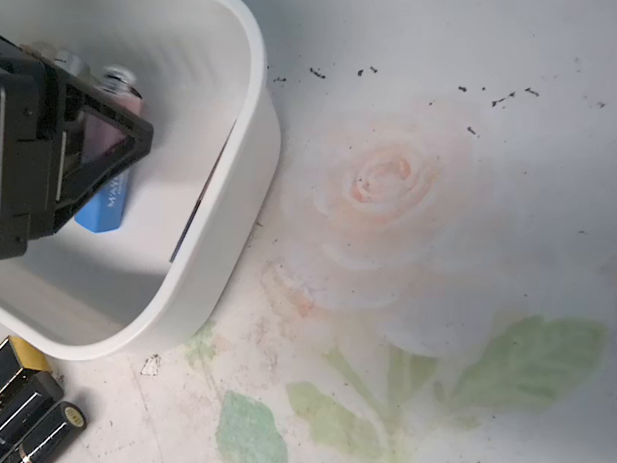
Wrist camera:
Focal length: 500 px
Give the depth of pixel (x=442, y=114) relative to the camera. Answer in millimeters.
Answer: The camera is 254 millimeters from pixel (x=442, y=114).
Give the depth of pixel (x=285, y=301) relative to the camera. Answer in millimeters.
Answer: The camera is 241 millimeters from pixel (x=285, y=301).
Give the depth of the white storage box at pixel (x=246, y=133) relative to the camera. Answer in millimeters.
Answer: The camera is 202 millimeters from the white storage box at pixel (x=246, y=133).
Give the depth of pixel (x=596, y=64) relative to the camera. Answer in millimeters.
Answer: The camera is 246 millimeters from pixel (x=596, y=64).
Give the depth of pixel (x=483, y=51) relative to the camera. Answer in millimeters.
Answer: The camera is 260 millimeters from pixel (x=483, y=51).
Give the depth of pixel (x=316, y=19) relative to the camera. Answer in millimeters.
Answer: The camera is 289 millimeters from pixel (x=316, y=19).
